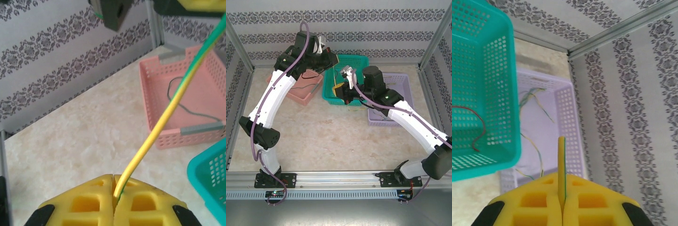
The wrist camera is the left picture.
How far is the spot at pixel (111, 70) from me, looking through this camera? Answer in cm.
78.8

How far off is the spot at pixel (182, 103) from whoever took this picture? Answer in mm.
520

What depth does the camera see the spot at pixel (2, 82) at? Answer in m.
0.606

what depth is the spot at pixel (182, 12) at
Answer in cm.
7.6

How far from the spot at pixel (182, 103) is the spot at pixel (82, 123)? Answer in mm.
309

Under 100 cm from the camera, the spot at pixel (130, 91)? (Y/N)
Y

